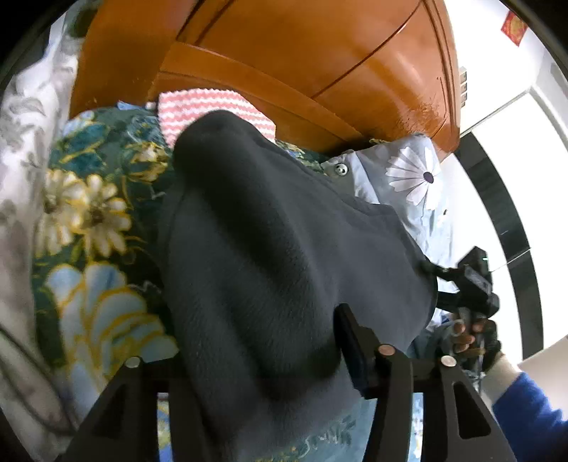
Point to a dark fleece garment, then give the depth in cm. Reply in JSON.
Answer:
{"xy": [266, 249], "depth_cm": 8.8}

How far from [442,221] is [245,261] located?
2.409 ft

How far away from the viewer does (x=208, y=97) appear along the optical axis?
274 mm

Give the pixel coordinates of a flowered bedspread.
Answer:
(89,213)

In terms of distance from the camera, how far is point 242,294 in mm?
82

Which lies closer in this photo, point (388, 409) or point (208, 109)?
point (388, 409)

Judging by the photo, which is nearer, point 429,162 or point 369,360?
point 369,360

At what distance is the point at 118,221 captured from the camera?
0.163m

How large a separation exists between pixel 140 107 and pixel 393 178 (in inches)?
22.91

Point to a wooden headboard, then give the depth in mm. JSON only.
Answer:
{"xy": [284, 64], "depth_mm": 291}

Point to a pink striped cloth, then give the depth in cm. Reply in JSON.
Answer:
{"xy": [199, 110], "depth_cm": 26.5}

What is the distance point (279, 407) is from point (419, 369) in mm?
56

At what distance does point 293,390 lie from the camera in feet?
0.240

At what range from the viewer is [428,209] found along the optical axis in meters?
0.506

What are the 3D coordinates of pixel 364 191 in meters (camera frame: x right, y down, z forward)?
(0.198, -0.143, 0.518)

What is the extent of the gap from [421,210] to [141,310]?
618 mm

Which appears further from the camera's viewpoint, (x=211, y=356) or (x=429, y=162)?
(x=429, y=162)

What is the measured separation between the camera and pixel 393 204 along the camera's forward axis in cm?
51.3

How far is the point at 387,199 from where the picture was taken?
1.694 ft

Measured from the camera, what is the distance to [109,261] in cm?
14.5

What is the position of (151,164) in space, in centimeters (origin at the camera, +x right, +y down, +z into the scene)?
(-16.2, -9.9, 21.1)
